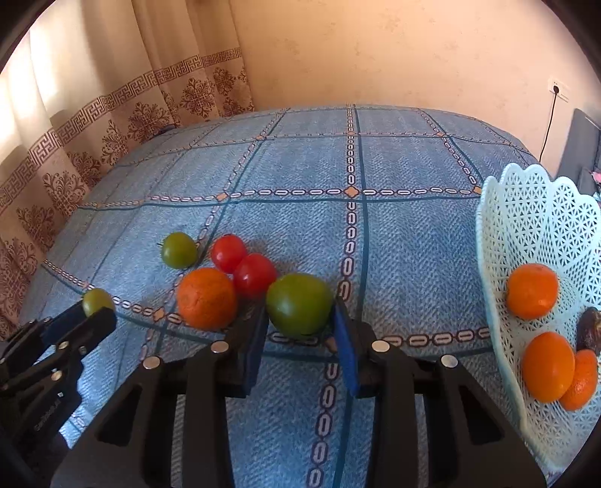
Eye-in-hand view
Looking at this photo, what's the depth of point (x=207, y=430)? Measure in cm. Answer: about 4.0 cm
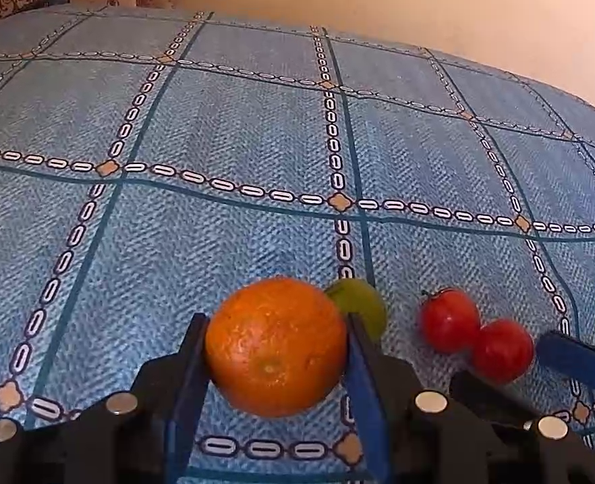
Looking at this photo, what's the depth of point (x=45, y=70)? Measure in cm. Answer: about 25.2 cm
